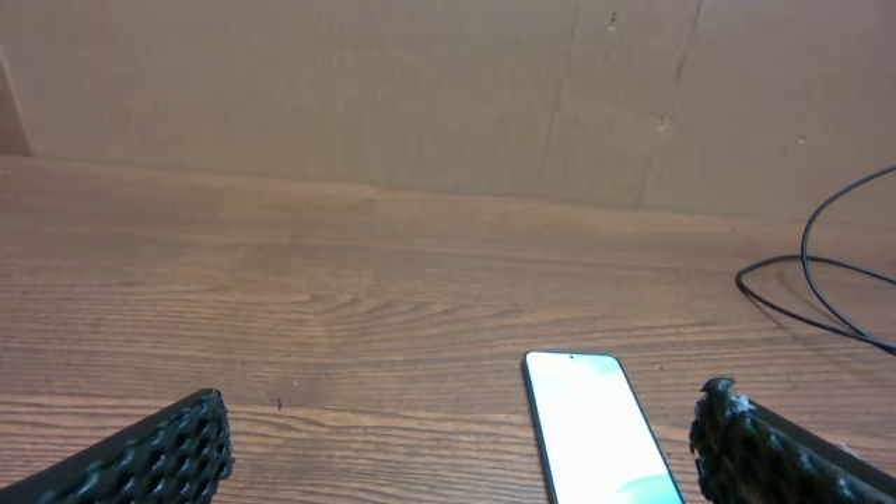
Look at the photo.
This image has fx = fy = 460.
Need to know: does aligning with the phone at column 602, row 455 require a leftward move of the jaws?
no
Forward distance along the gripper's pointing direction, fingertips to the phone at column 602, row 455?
Approximately 126 mm.
